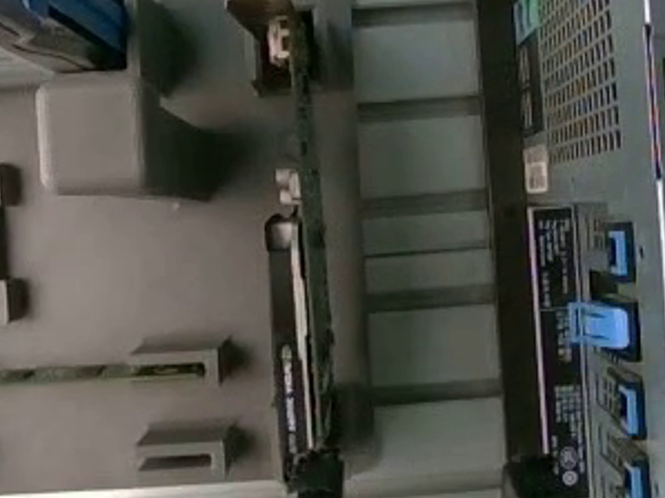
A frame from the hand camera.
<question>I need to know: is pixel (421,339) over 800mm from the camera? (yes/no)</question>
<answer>no</answer>
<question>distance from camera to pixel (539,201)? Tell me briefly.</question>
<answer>Approximately 328mm.</answer>
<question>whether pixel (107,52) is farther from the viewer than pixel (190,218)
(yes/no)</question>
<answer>no</answer>
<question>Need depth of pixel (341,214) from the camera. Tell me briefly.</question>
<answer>Close to 363mm.</answer>
